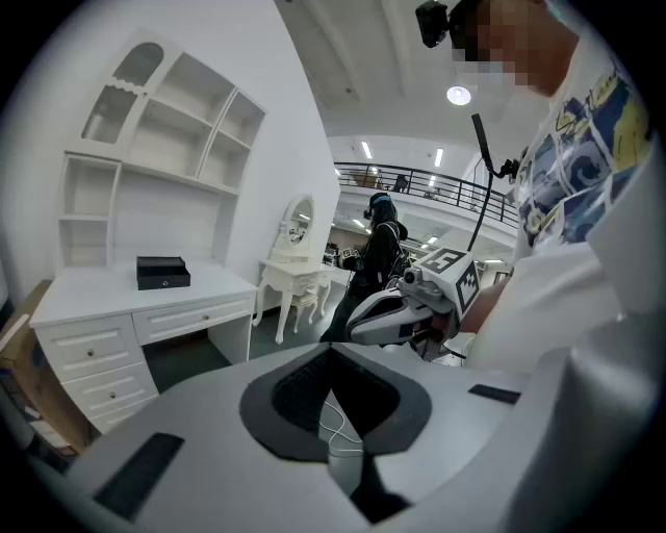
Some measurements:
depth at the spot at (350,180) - 418.2 cm
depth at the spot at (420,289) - 19.8 cm
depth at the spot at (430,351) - 19.4 cm
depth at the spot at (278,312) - 208.0 cm
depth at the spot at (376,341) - 18.0 cm
